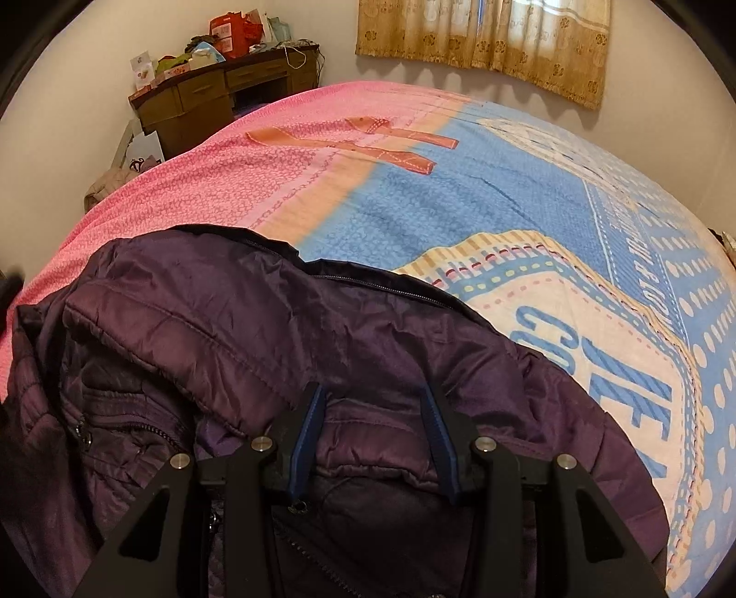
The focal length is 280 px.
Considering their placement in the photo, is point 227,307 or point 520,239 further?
point 520,239

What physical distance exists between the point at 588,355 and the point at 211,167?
387mm

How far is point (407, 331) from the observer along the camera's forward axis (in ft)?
0.408

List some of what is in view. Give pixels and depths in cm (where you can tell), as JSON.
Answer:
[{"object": "bedspread", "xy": [437, 197], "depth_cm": 22.7}, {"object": "jacket", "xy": [285, 349], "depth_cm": 12.4}, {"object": "curtain", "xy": [483, 41]}]

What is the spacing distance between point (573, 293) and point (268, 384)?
204mm

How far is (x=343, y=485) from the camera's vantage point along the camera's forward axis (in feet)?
0.285

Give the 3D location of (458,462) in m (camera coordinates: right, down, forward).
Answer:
(0.024, 0.040, 0.067)

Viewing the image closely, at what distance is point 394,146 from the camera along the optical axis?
0.979ft

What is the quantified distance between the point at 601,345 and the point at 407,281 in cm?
14.1

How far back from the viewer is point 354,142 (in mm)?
302

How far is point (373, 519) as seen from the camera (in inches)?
3.15

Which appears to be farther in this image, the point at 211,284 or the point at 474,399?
the point at 211,284

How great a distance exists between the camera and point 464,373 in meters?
0.116

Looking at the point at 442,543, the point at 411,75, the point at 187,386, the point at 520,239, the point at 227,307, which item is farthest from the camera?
the point at 411,75

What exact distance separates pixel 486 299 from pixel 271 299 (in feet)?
0.407

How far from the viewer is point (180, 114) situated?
2.609ft

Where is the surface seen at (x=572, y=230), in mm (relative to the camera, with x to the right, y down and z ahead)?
(198, -85, 218)

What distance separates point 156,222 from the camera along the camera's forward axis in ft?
0.690
